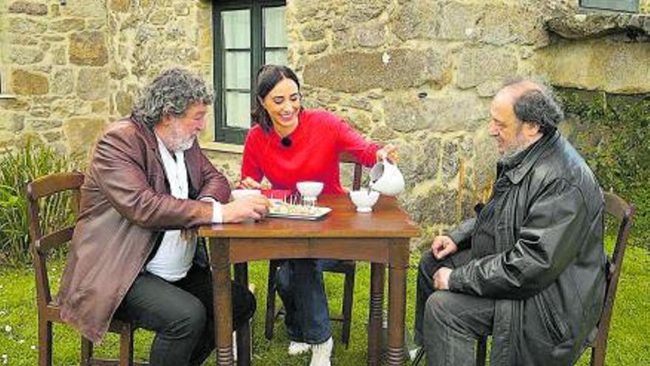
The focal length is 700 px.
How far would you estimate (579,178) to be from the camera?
2.42 meters

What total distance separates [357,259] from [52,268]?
10.5 feet

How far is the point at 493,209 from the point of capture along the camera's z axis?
2.63 metres

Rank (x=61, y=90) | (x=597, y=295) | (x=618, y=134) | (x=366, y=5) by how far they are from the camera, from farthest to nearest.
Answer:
(x=61, y=90), (x=618, y=134), (x=366, y=5), (x=597, y=295)

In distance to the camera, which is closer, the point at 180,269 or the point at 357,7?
the point at 180,269

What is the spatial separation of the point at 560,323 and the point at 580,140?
13.0 feet

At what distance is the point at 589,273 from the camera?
8.11ft

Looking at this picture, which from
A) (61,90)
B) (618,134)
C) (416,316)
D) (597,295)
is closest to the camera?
(597,295)

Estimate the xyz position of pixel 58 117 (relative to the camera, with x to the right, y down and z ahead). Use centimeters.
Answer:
(-283, -70, 745)

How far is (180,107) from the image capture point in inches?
106

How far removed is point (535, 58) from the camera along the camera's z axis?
5.68 metres

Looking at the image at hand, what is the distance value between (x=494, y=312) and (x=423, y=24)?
2810mm

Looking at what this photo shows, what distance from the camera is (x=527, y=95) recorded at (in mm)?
2566

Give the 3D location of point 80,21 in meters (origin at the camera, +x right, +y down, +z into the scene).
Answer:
(-2.57, -1.70, 7.37)

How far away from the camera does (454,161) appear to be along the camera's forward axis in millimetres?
5191

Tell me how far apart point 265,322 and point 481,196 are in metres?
2.27

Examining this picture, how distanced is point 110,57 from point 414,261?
429 centimetres

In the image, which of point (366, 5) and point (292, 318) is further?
point (366, 5)

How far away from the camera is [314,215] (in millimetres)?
2656

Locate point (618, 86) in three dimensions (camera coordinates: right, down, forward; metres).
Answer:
(2.38, -0.78, 5.68)

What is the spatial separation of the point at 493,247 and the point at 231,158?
154 inches

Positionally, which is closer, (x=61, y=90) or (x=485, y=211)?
(x=485, y=211)

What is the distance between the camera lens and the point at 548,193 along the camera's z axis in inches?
94.9
